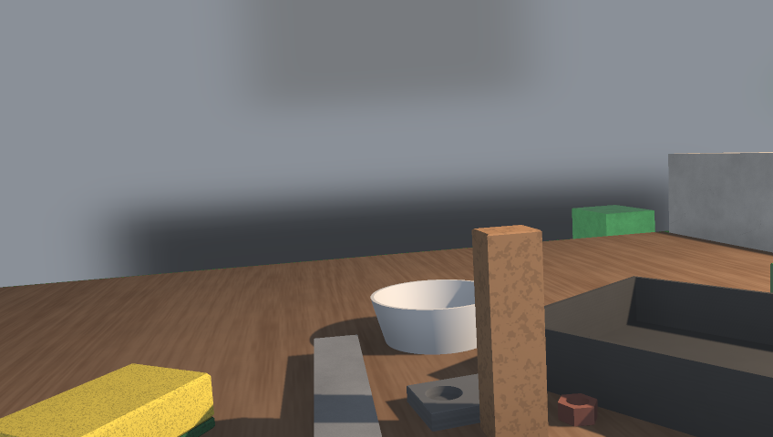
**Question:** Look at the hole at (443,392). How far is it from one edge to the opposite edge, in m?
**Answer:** around 0.022 m

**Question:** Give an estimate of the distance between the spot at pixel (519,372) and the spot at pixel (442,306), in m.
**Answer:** around 0.236 m

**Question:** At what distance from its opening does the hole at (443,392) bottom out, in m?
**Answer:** around 0.006 m

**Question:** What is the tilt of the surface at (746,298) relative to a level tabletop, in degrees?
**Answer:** around 90°

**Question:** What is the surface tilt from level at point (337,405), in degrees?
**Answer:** around 0°

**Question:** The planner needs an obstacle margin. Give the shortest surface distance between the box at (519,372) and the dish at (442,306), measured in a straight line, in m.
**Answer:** around 0.116 m

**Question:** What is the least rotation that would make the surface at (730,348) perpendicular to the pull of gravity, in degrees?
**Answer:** around 0°

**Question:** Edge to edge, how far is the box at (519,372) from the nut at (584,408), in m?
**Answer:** around 0.016 m

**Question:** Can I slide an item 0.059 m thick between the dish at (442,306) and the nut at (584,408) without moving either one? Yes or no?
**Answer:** yes

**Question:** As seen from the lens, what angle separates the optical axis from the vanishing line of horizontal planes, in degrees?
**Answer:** around 6°

